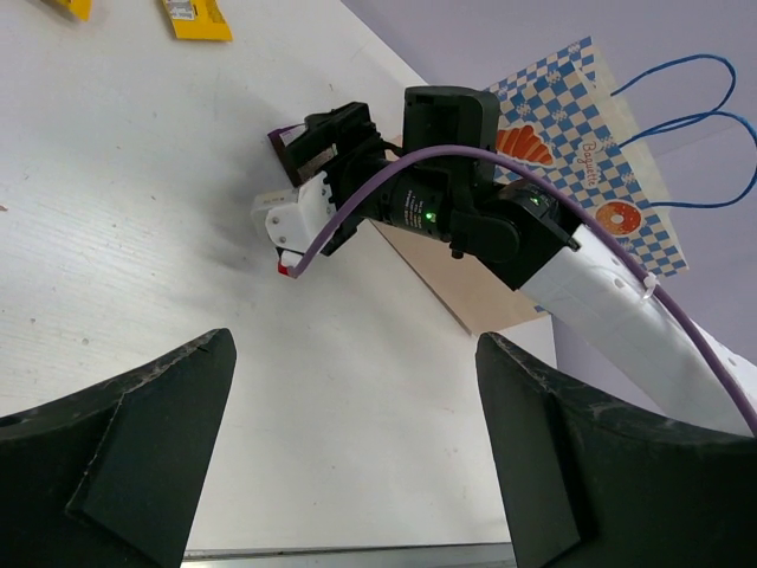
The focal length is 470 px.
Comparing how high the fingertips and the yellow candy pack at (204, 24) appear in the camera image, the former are lower.
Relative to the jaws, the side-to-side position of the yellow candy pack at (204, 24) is 16 cm to the left.
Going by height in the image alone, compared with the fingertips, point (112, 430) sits lower.
